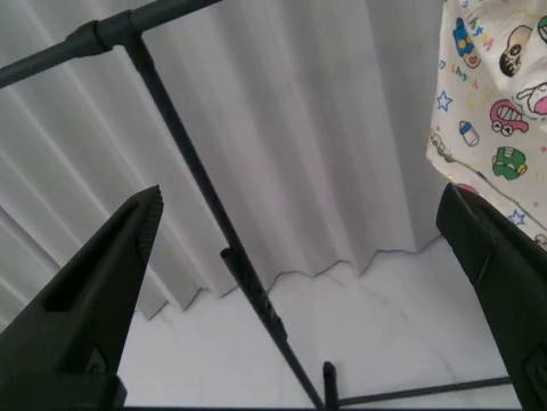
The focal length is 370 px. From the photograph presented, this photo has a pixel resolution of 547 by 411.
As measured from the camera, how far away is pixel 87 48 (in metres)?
0.460

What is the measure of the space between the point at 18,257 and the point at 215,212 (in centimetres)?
132.1

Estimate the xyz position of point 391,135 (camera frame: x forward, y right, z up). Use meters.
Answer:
(1.168, 0.369, 0.220)

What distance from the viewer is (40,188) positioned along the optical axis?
1.276 meters

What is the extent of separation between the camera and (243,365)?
52.23 inches

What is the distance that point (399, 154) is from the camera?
121.1 cm

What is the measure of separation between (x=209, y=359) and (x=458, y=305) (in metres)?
0.906

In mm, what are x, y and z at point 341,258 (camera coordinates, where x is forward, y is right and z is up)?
(1525, 277, -216)

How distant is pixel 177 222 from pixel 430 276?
95.5 centimetres

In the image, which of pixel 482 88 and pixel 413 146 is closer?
pixel 482 88

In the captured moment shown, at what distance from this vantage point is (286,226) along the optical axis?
1.432m

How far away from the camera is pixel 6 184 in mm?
1280

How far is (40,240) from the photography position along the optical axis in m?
1.423

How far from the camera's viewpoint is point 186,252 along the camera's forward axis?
1.505 metres

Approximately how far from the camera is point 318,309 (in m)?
1.410

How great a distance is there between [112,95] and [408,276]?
1189mm

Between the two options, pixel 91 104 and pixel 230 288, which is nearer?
pixel 91 104

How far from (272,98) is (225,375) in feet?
3.157

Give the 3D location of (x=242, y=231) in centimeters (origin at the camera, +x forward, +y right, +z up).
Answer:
(141.7, -11.9, -9.7)

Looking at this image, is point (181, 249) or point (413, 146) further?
point (181, 249)

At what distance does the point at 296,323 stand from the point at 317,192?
0.497 metres

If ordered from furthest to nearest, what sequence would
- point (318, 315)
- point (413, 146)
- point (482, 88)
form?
point (318, 315), point (413, 146), point (482, 88)

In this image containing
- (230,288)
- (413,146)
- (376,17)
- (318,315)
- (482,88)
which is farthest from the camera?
(230,288)
